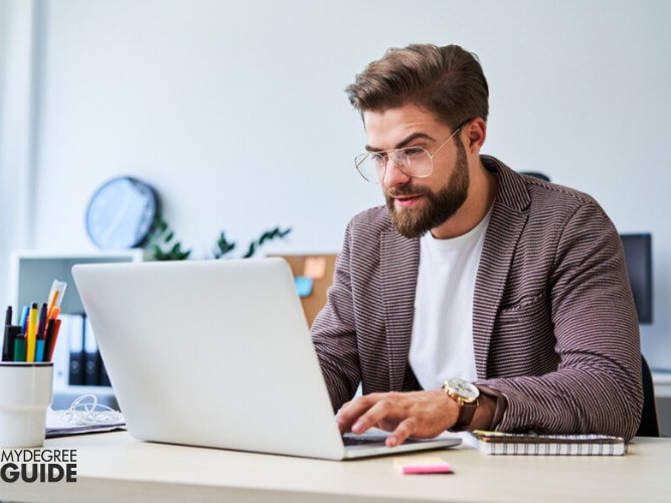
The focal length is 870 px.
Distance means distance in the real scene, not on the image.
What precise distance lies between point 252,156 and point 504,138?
1126mm

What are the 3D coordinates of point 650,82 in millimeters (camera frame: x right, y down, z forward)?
(1237, -662, 3437)

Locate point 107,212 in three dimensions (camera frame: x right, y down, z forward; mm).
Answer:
(-1066, -181, 4061)

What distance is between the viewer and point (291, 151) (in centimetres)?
389

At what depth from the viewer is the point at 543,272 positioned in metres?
1.41

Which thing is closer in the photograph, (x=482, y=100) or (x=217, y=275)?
(x=217, y=275)

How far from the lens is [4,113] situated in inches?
169

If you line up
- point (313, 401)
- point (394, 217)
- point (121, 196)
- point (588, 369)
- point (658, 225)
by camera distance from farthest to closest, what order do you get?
point (121, 196), point (658, 225), point (394, 217), point (588, 369), point (313, 401)

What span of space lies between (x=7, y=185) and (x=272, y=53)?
57.7 inches

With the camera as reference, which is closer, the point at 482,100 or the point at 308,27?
the point at 482,100

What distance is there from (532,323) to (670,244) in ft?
7.07

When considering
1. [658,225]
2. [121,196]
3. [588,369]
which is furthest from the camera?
[121,196]

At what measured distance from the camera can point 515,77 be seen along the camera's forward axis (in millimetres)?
3612

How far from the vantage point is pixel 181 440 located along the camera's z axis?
3.57ft

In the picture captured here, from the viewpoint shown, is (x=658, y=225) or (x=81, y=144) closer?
(x=658, y=225)

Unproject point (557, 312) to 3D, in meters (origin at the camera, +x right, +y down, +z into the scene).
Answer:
(0.35, 0.10, 1.37)

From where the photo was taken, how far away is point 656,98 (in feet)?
11.2

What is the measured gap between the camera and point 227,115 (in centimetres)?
400

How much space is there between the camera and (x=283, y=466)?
0.91m

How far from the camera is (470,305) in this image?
1575mm

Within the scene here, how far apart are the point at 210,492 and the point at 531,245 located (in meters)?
0.82

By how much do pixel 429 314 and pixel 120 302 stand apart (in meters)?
0.68

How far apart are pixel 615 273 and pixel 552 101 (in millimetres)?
2356
